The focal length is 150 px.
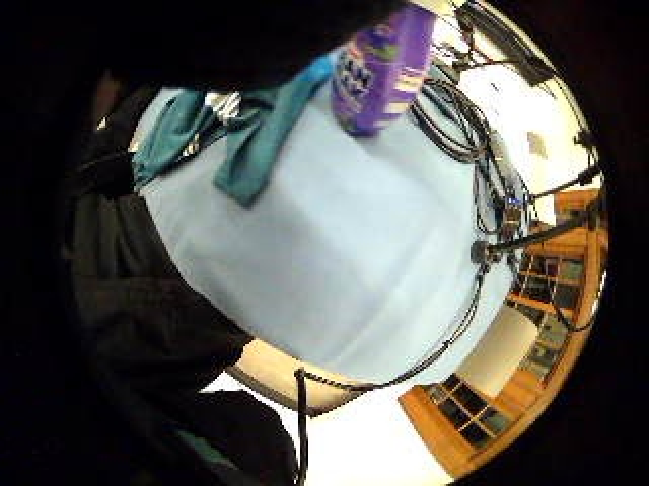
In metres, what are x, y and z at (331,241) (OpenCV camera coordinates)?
(0.002, 0.007, 0.138)

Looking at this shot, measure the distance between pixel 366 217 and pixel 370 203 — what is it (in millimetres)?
14

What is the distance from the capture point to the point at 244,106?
123 mm

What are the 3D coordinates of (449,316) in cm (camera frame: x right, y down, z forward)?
(15.1, 10.5, 14.4)

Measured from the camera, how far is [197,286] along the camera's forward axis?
5.12 inches

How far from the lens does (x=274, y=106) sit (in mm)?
123

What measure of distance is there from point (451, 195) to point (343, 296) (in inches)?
6.58

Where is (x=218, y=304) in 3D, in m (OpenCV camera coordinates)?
(-0.119, 0.076, 0.131)

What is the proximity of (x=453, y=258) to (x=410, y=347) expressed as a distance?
116mm

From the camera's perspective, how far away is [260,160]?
132 mm

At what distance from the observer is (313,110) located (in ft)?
0.467

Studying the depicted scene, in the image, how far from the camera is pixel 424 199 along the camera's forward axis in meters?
0.144

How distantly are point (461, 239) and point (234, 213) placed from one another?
0.253 metres

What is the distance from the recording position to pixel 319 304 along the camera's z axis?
135 mm

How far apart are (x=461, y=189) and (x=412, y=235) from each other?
10.0 cm

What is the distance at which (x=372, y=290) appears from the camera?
138mm

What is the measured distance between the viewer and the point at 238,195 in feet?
0.429

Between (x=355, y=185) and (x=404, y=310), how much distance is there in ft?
0.452
